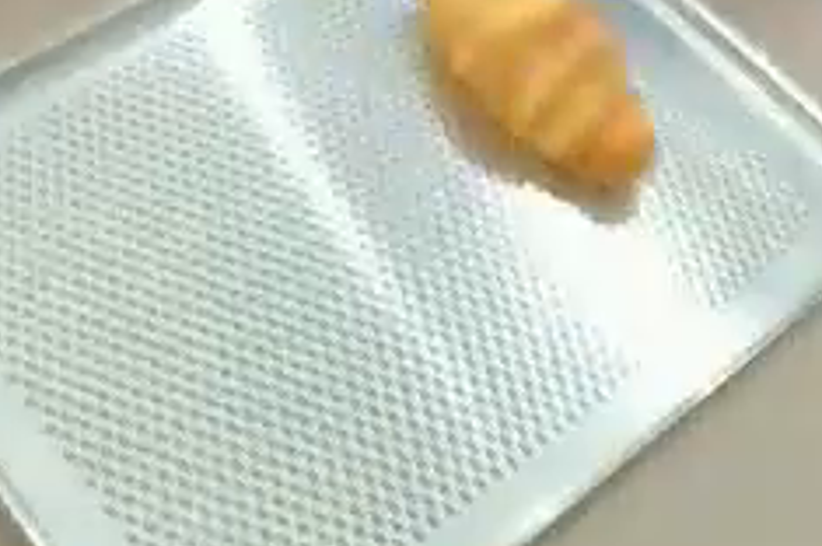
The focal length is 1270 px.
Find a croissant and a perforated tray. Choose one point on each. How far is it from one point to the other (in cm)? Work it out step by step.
Croissant: at (519, 47), depth ≈ 53.9 cm
Perforated tray: at (278, 362), depth ≈ 50.0 cm
Gap across the image ≈ 16.7 cm
Depth gap = 53.9 - 50.0 = 3.9 cm
Distance = √(gap across the image² + depth gap²) = √(16.7² + 3.9²) = 17.1 cm
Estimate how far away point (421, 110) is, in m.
0.570
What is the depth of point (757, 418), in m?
0.516
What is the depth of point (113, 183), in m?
0.531
